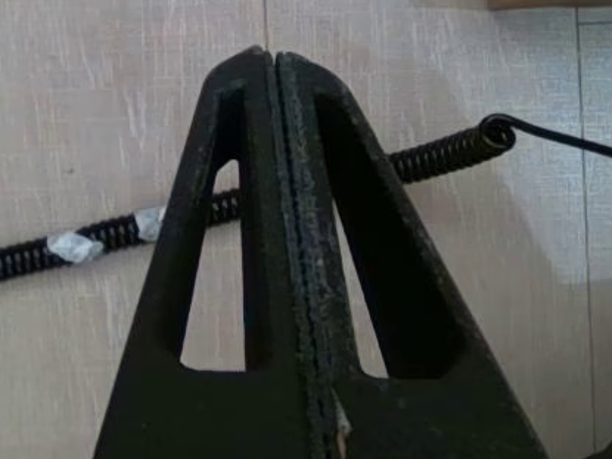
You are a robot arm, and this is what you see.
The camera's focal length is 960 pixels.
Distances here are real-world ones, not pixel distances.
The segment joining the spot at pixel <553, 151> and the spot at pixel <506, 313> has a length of 0.114 m.
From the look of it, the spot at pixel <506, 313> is 0.673 m from the camera.
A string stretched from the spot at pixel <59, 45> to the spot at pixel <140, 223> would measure 0.132 m.
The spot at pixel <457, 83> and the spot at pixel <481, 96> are 0.018 m apart.
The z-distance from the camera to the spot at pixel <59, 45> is 0.620 m.
